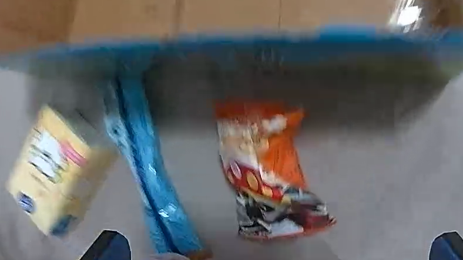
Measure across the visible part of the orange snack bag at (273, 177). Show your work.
True span ≈ 8.7 cm
Endpoints: (254, 101), (289, 238)
Apparent span = √((289 − 254)² + (238 − 101)²) = 141 px
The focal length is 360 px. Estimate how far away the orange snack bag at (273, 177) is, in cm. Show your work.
Distance from the camera = focal length × true span / apparent span = 360 × 8.7 / 141 = 22.2 cm
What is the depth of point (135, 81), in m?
0.240
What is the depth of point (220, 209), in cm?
22.5
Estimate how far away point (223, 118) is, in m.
0.225
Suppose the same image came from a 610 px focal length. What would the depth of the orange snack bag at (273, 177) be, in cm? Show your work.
Distance from the camera = focal length × true span / apparent span = 610 × 8.7 / 141 = 37.6 cm
